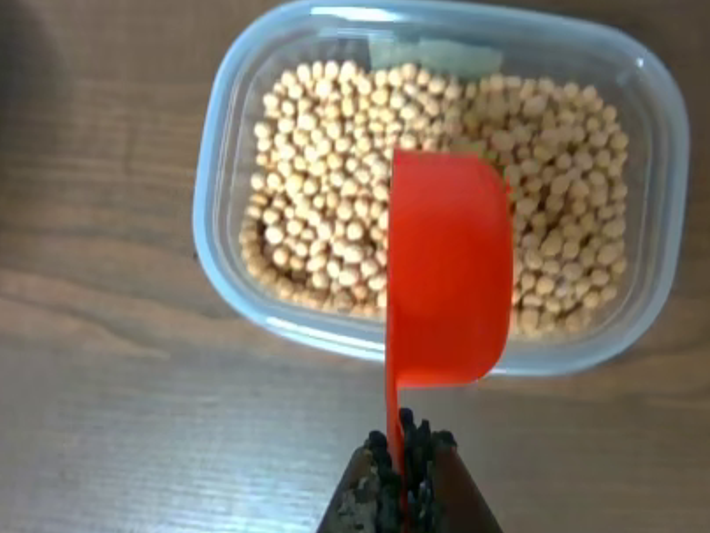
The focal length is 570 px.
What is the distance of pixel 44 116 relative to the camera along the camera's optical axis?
0.28 meters

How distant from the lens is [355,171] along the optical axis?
207mm

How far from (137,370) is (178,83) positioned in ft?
0.44

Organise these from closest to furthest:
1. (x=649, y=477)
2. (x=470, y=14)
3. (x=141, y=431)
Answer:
1. (x=470, y=14)
2. (x=649, y=477)
3. (x=141, y=431)

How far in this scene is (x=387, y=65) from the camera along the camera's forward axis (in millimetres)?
210

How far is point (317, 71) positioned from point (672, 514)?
236 mm

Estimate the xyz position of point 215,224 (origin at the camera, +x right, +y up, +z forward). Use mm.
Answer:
(-47, 14, 196)

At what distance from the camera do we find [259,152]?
0.21 metres

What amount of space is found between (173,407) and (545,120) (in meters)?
0.20

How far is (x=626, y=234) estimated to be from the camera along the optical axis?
7.47 inches

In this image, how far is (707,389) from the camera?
0.778 ft

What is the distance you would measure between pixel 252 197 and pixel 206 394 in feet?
0.35

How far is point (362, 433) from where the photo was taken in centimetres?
25.4

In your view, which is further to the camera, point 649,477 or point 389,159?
point 649,477

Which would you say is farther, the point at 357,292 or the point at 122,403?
the point at 122,403

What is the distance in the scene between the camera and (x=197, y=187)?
0.638 feet

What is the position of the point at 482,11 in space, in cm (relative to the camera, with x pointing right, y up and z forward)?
(4.2, 8.4, 18.8)

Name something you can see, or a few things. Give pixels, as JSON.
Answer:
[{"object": "red plastic scoop", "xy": [449, 270]}, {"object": "clear plastic tub", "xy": [224, 178]}]
